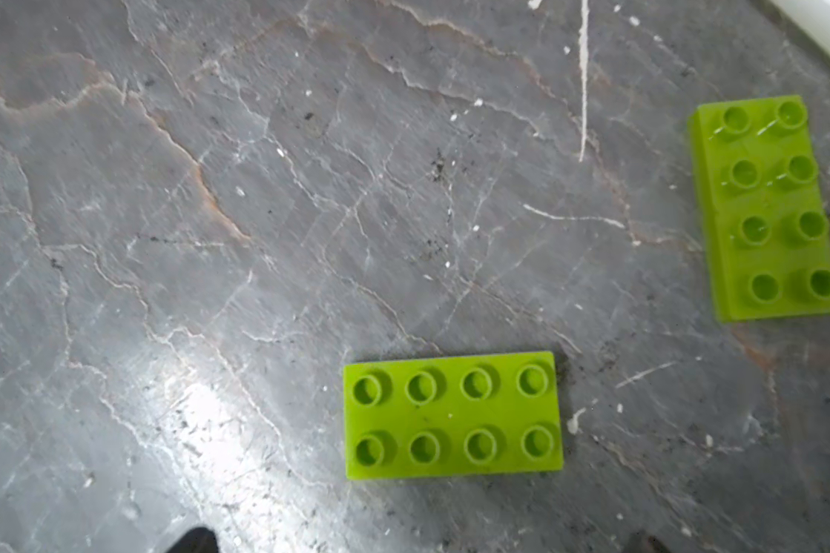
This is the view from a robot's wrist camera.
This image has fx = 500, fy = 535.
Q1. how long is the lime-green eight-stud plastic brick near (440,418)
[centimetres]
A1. It's about 6.2 cm long.

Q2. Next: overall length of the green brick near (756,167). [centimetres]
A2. Roughly 6.1 cm at its longest.

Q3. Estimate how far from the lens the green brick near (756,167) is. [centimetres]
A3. Around 14.7 cm.

